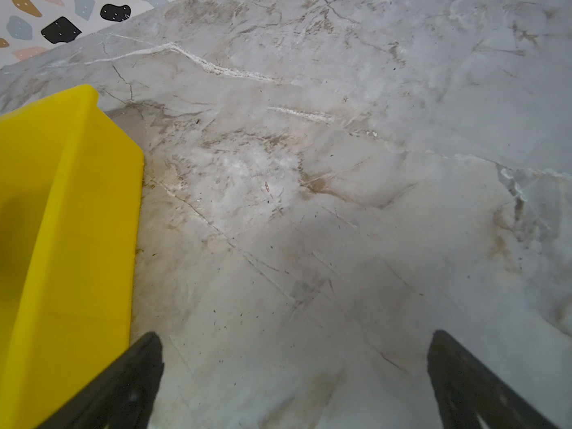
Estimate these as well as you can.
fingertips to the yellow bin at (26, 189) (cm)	33
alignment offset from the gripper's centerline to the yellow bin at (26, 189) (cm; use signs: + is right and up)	-27, -4
